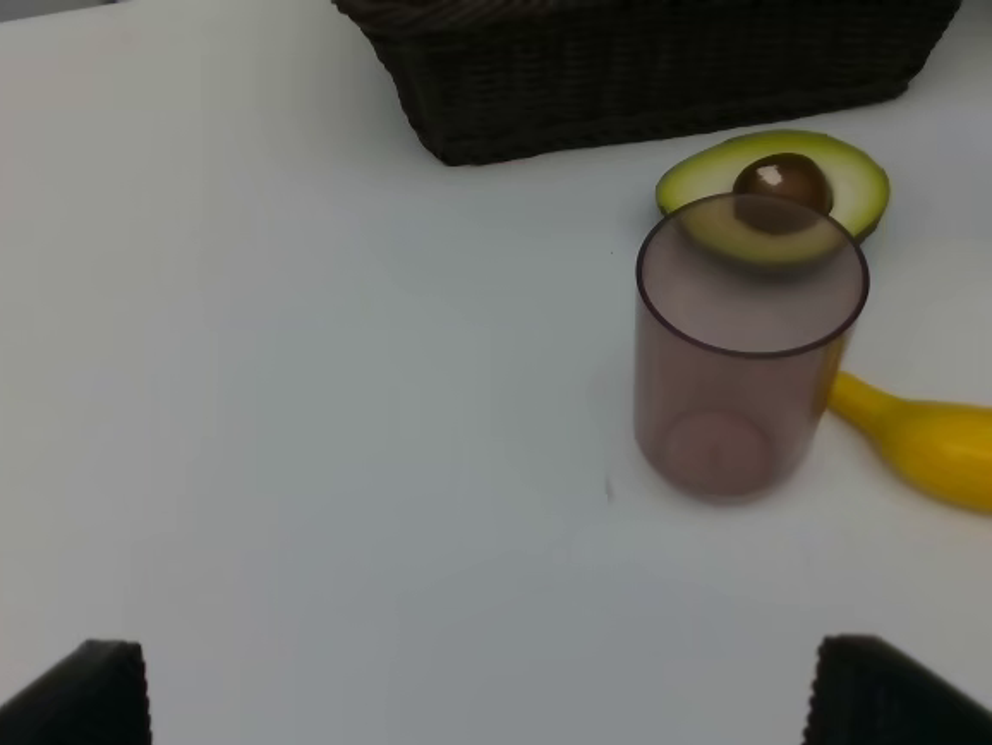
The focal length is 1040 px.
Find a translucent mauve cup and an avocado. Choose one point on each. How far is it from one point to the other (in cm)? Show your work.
Translucent mauve cup: at (745, 313), depth: about 34.5 cm
Avocado: at (814, 170), depth: about 41.3 cm
Gap in the image plane: about 7.7 cm
Depth gap = 41.3 - 34.5 = 6.8 cm
Straight-line distance = sqrt(gap in the image plane^2 + depth gap^2) = sqrt(7.7^2 + 6.8^2) = 10.3 cm
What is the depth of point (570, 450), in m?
0.389
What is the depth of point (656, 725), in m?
0.327
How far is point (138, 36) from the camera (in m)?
0.551
